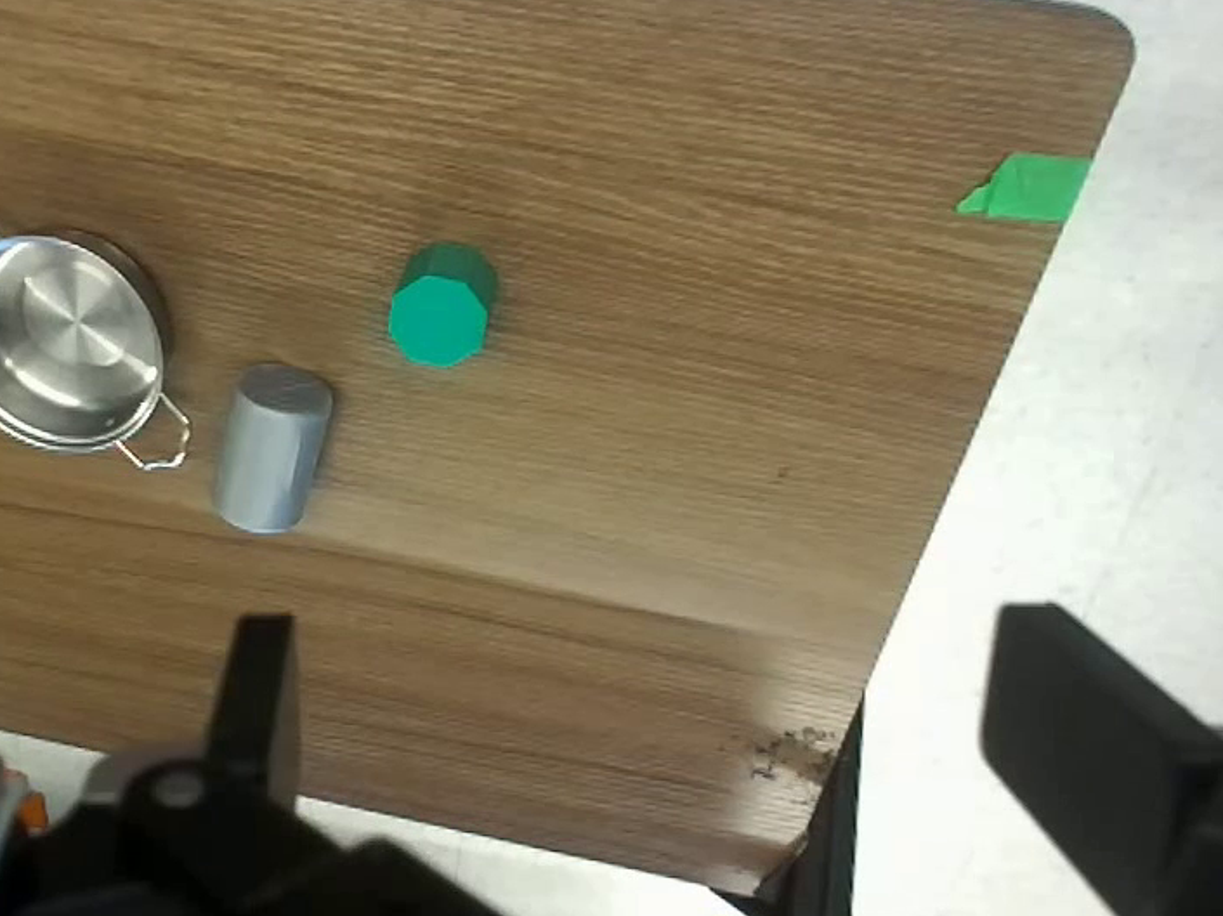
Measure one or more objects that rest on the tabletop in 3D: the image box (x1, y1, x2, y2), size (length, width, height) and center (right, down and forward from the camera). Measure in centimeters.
1. green octagonal block: [389, 243, 498, 368]; [3.7, 3.5, 4.8]; [-6.6, -6.4, 50.6] cm
2. gray cylinder: [213, 364, 333, 534]; [6.1, 4.1, 5.2]; [-14.3, -0.9, 53.6] cm

